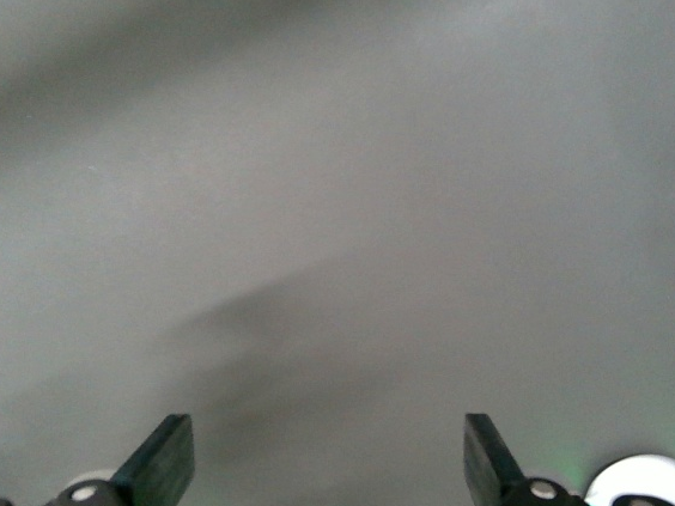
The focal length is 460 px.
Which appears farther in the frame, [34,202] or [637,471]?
[34,202]

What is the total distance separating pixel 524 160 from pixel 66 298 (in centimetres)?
69.7

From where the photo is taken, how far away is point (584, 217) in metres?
0.576

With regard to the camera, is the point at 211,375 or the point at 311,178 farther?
the point at 211,375

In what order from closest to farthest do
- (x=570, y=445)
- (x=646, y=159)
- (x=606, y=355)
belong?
(x=646, y=159) < (x=606, y=355) < (x=570, y=445)

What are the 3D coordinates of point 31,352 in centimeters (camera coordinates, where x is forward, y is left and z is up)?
(76.2, 50.1, -16.3)

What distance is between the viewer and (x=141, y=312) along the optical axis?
0.710 m

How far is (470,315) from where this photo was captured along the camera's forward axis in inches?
24.81

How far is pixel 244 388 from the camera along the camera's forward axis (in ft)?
2.348

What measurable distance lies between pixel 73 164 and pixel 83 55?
5.80 inches

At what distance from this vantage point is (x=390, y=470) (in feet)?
2.330

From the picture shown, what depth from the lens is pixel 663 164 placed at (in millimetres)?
547

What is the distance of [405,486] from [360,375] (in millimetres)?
205

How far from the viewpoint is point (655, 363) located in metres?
0.604

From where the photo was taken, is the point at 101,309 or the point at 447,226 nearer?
the point at 447,226

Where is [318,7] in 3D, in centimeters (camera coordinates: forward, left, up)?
(56.8, 2.2, 29.7)

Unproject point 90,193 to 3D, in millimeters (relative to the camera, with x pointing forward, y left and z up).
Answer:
(676, 356, 86)

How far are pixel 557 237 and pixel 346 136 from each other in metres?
0.300

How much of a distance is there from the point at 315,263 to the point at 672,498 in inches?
22.22

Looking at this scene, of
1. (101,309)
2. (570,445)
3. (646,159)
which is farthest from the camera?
(101,309)

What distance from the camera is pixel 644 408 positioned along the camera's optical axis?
622mm

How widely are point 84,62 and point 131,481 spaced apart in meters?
0.669

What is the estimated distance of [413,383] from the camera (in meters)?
0.668
